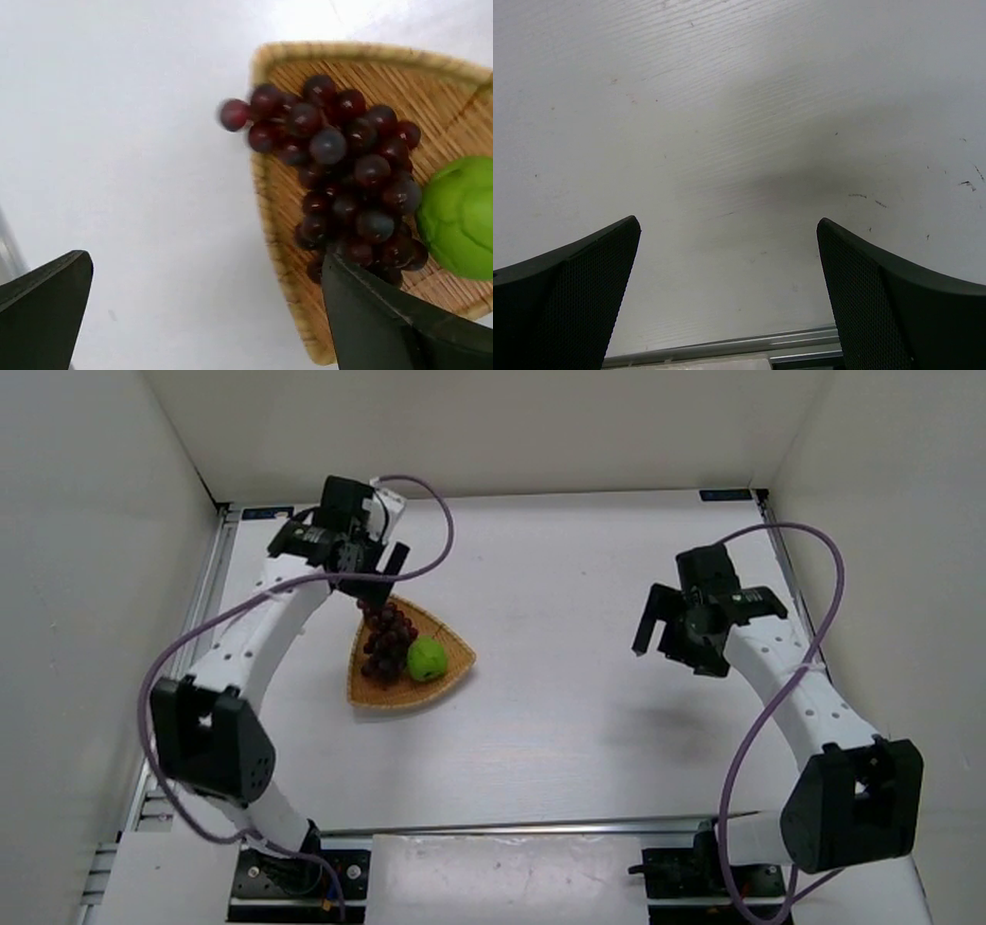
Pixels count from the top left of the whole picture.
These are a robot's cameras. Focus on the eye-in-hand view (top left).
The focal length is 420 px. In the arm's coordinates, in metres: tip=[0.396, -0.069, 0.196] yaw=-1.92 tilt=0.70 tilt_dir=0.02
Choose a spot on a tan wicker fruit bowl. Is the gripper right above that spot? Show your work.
Tan wicker fruit bowl: at (481, 89)
Going straight down, the gripper lands at: (278, 188)
Error right in the picture ≈ 0.118 m
Error up in the picture ≈ 0.065 m
Picture right, in the arm's axes = (cos(yaw), sin(yaw)) = (cos(-1.92), sin(-1.92)) = (-0.342, -0.940)
Picture up, in the arm's axes = (-sin(yaw), cos(yaw)) = (0.940, -0.342)
Move = error right × picture right + error up × picture up = 0.118 × (-0.342, -0.940) + 0.065 × (0.940, -0.342) = (0.021, -0.133) m
Goal = tip + move = (0.396, -0.069) + (0.021, -0.133) = (0.417, -0.202) m
Length of the move = √(0.021² + (-0.133)²) = 0.135 m
Lined up (within 0.02 m)? 0.135 ≥ 0.02, so no
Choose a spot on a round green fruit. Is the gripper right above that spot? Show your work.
Round green fruit: at (488, 217)
Going straight down, the gripper lands at: (278, 188)
Error right in the picture ≈ 0.119 m
Error up in the picture ≈ -0.001 m
Picture right, in the arm's axes = (cos(yaw), sin(yaw)) = (cos(-1.92), sin(-1.92)) = (-0.342, -0.940)
Picture up, in the arm's axes = (-sin(yaw), cos(yaw)) = (0.940, -0.342)
Move = error right × picture right + error up × picture up = 0.119 × (-0.342, -0.940) + (-0.001) × (0.940, -0.342) = (-0.042, -0.112) m
Goal = tip + move = (0.396, -0.069) + (-0.042, -0.112) = (0.354, -0.181) m
Length of the move = √((-0.042)² + (-0.112)²) = 0.120 m
Lined up (within 0.02 m)? 0.120 ≥ 0.02, so no
